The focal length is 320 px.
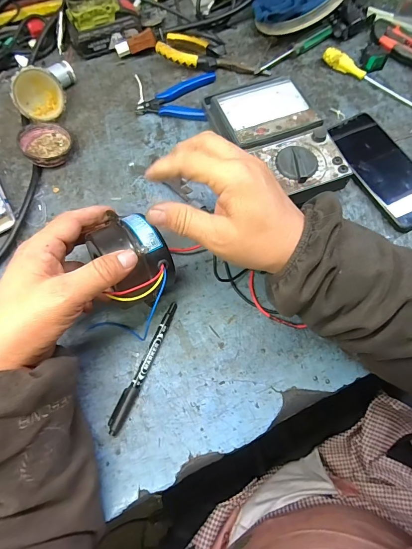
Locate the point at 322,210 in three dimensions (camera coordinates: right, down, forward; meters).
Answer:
(0.097, -0.053, 0.268)

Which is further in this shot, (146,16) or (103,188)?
(146,16)

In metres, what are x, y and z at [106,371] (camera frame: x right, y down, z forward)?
(-0.102, 0.099, 0.332)

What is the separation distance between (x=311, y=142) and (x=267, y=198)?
0.589ft

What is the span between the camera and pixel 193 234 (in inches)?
10.26

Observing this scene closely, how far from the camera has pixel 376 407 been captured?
1.622 ft

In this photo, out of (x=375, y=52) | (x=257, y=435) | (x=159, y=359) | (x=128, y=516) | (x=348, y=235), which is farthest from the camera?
(x=128, y=516)

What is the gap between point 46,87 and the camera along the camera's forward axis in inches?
17.32

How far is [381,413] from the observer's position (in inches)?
19.49

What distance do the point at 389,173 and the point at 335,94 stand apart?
157 mm

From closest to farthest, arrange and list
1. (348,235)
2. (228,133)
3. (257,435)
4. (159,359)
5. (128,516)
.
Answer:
(348,235) < (257,435) < (159,359) < (228,133) < (128,516)

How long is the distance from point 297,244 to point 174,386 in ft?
0.61

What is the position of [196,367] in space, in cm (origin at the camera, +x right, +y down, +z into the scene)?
(-1.0, 9.6, 33.1)

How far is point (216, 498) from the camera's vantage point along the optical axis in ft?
1.60

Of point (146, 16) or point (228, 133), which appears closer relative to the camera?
point (228, 133)

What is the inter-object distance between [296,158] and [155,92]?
246 millimetres

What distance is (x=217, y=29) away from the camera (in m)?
0.52

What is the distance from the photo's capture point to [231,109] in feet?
1.32

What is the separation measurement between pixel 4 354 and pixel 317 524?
357 millimetres

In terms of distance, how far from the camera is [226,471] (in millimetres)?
489

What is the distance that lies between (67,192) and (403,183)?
420 millimetres

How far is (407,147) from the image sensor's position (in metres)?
0.43

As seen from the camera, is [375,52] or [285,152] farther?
[375,52]
